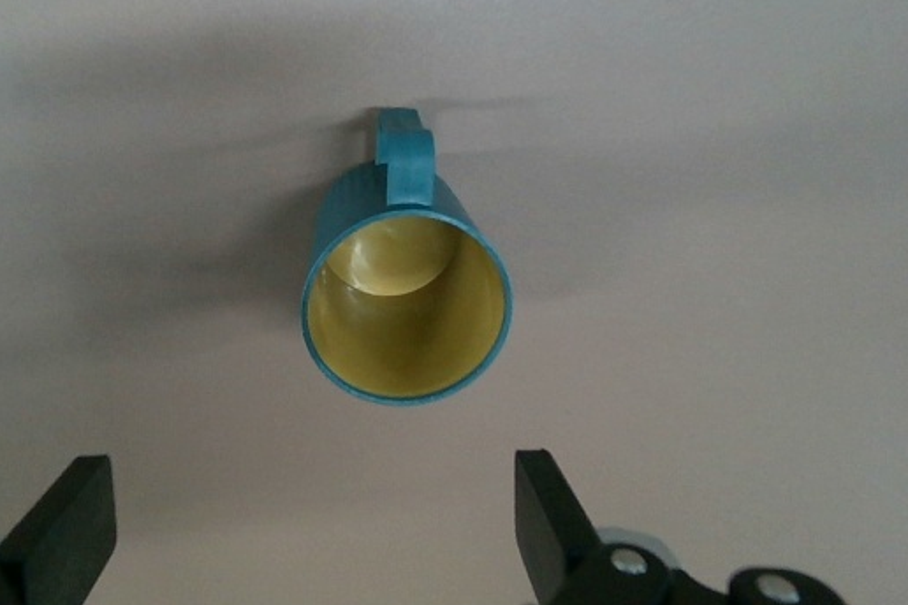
Gripper pointing at the cup at (x=407, y=289) with under 2 cm of offset from its axis? Answer yes or no.
no
After a 10 cm push forward along its pointing axis, is the end effector still shy of the cup at (x=407, y=289)? Answer yes or no.
yes
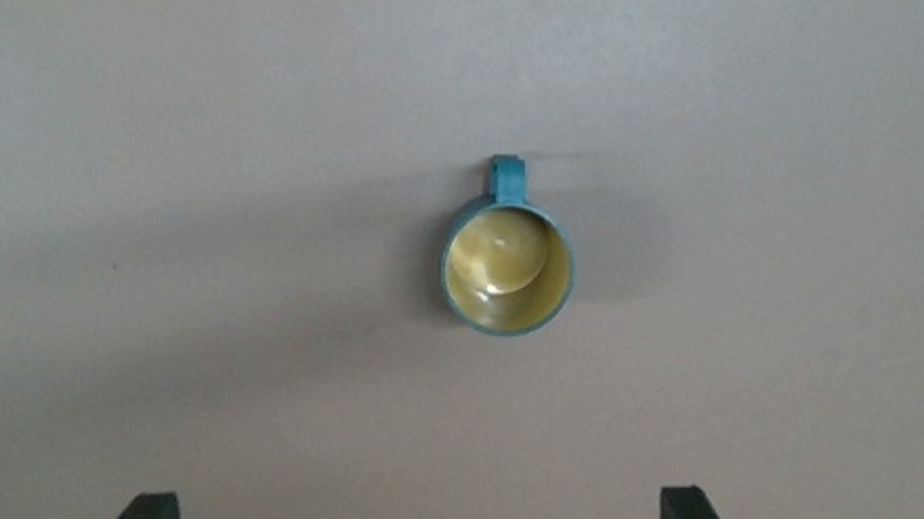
After a 18 cm push forward along its pointing axis, is the end effector still shy of the cup at (x=505, y=255)? Answer yes or no.
yes
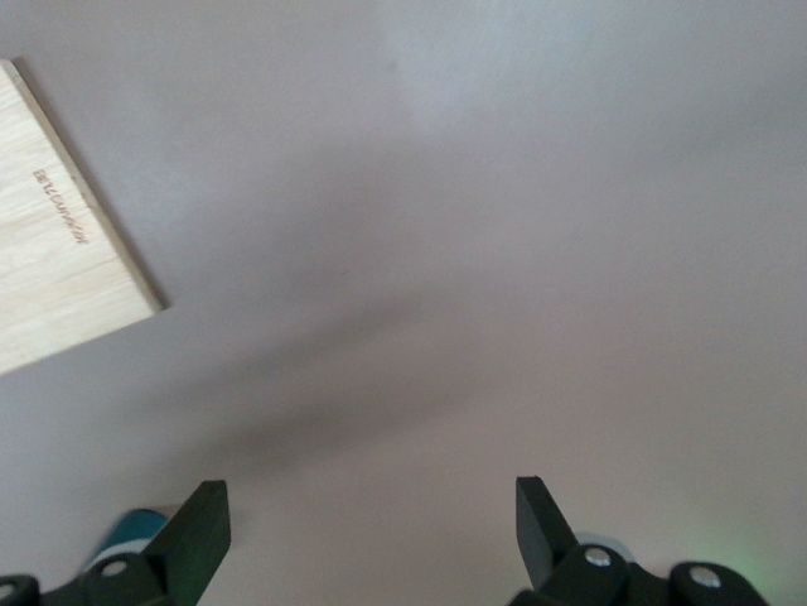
After a 40 cm push forward along its pointing axis, is the end effector still shy of the cutting board at (x=73, y=287)? Answer yes or no.
no
